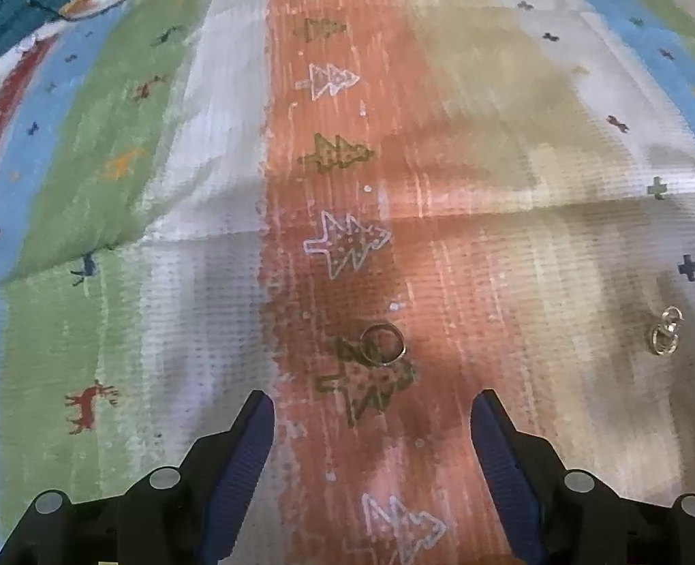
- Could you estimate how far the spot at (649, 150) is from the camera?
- 0.215 meters.
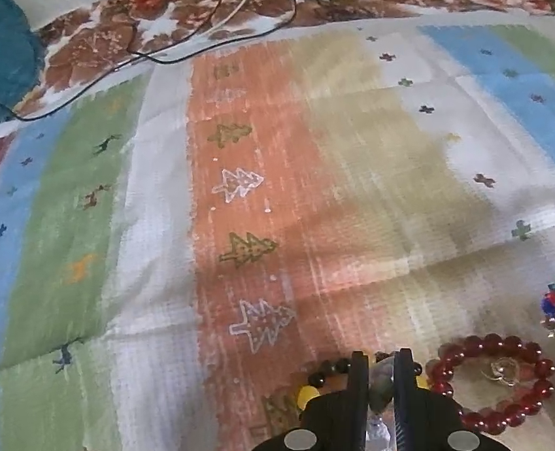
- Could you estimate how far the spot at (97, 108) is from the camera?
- 0.475 meters.
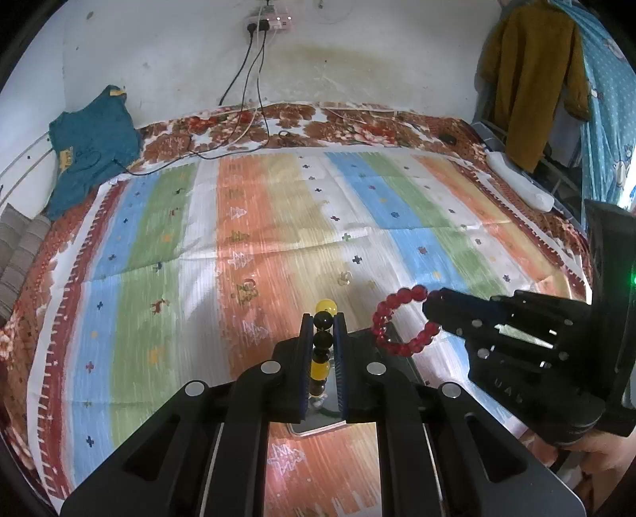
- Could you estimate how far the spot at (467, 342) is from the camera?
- 0.117 meters.
